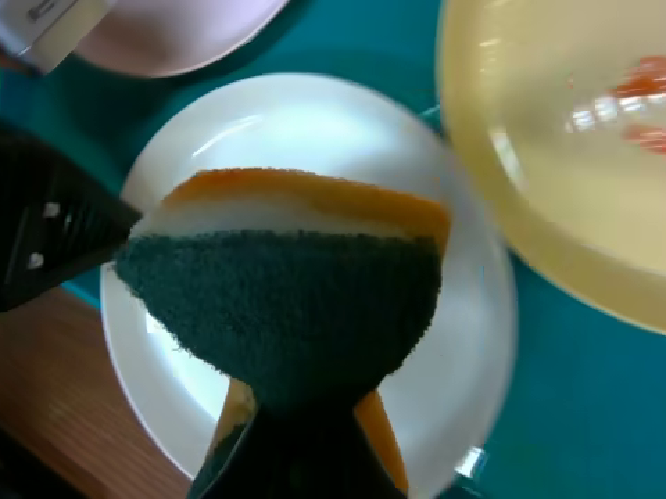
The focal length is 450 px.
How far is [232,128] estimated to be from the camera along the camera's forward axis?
0.644 ft

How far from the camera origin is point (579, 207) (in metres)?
0.164

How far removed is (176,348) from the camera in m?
0.228

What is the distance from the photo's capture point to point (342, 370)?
0.231 feet

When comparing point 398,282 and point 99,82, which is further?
point 99,82

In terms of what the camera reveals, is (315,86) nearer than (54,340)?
Yes

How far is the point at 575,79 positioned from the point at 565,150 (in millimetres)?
24

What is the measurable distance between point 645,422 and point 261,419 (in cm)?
16.6

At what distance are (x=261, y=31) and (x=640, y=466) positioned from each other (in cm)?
23.2

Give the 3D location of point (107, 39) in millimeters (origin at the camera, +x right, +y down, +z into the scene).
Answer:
(-109, -102, 209)

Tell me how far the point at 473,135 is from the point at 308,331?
0.121 metres

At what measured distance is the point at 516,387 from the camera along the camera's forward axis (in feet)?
0.616

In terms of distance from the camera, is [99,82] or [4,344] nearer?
[99,82]

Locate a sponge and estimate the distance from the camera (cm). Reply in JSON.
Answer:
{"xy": [285, 290], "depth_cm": 6.5}

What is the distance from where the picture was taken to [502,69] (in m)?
0.162

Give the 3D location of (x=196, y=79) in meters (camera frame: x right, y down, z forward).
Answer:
(-0.066, -0.081, 0.211)

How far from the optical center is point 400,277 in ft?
0.222

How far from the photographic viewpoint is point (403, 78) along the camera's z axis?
18.0cm
